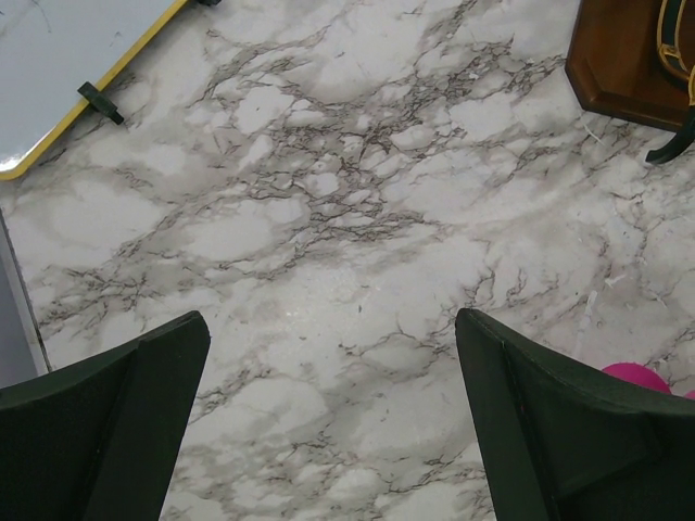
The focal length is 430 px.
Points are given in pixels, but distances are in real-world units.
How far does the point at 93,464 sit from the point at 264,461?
303 millimetres

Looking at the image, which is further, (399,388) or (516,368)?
(399,388)

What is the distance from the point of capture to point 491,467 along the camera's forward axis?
0.380 ft

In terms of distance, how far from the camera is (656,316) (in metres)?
0.360

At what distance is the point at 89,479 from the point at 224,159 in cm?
35.1

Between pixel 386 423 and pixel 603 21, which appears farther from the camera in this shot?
pixel 603 21

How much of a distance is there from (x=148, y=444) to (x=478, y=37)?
43.2 centimetres

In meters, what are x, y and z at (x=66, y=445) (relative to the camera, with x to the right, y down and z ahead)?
(-0.051, 0.032, 0.075)

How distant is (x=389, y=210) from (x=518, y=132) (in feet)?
0.456

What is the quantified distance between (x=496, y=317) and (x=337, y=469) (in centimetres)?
18.6

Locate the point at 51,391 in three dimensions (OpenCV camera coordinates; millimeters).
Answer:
(-56, 24, 79)

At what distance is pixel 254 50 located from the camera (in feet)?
1.347

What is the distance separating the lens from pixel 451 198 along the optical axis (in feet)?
1.252

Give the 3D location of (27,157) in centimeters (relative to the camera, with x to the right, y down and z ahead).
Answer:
(-28.7, -9.6, 37.3)

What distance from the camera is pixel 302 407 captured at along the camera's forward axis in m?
0.362

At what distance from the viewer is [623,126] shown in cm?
38.4

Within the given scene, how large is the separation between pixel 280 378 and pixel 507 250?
0.227 m

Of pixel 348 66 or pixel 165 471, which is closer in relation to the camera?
pixel 165 471

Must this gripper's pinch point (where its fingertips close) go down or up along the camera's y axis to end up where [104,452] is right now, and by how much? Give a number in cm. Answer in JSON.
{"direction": "down", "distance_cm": 2.0}

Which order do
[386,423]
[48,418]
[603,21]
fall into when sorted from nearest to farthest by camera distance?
1. [48,418]
2. [386,423]
3. [603,21]

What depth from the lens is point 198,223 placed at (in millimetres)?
389

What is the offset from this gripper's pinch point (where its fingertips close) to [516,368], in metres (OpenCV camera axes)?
(0.045, 0.005, -0.051)

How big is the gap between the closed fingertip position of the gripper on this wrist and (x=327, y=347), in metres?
0.226

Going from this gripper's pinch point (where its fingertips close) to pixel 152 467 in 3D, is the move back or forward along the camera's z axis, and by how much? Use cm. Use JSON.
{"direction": "back", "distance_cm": 4.2}

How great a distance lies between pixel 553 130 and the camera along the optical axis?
0.386 metres

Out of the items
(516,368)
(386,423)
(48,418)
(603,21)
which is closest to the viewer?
(48,418)

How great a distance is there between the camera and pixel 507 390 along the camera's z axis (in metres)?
0.104
